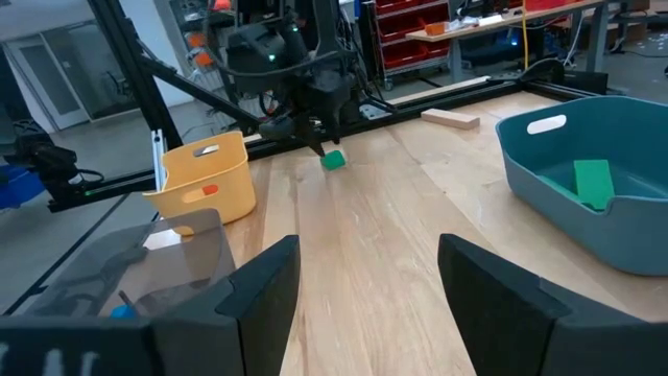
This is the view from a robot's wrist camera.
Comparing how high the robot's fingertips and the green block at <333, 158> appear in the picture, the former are lower.
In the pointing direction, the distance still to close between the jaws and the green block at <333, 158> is 44 centimeters.
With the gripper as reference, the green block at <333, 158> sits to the left.
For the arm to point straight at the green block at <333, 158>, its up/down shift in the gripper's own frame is 9 centimeters down.
